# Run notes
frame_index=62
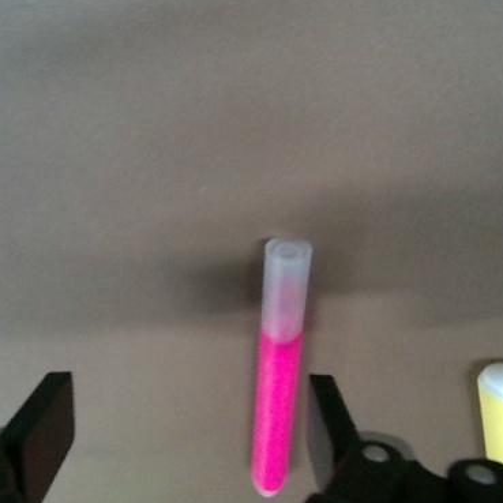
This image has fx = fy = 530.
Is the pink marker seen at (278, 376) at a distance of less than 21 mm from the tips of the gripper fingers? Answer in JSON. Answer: {"result": false}
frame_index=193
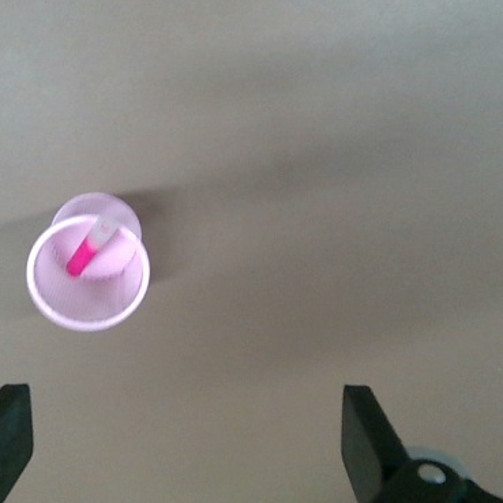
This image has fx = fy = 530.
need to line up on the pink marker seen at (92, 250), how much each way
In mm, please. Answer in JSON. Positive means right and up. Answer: {"right_mm": -90, "up_mm": 15}
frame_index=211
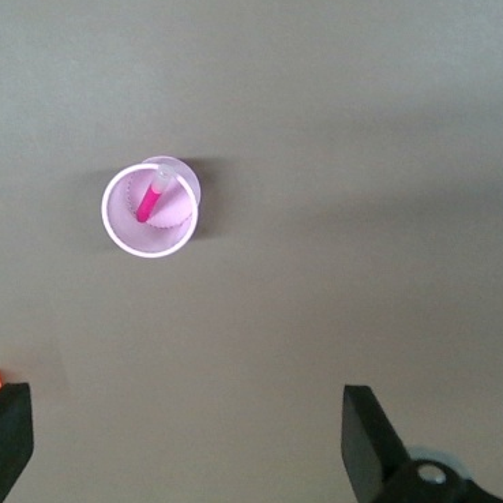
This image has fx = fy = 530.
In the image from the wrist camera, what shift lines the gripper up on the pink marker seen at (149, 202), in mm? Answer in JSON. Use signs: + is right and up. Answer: {"right_mm": -63, "up_mm": 45}
